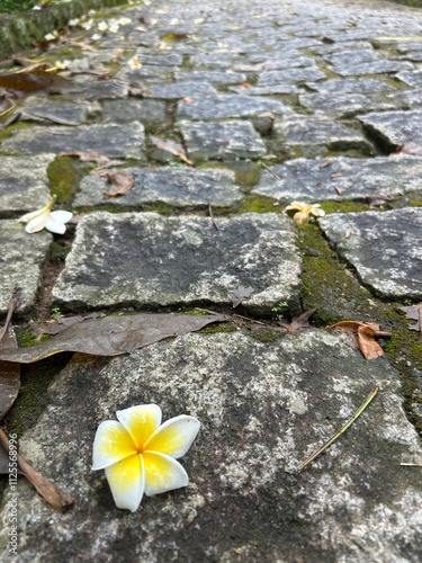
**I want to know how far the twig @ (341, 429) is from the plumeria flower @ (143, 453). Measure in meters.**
Somewhere around 0.124 meters.

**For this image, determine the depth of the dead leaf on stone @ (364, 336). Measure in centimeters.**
Somewhere near 55.1 centimeters.

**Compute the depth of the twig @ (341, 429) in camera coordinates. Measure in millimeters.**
It's 479 millimeters away.

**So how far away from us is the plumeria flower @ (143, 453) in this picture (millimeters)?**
That's 460 millimeters.

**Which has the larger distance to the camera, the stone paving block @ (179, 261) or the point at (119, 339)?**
It's the stone paving block @ (179, 261).

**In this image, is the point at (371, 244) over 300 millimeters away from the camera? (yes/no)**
yes

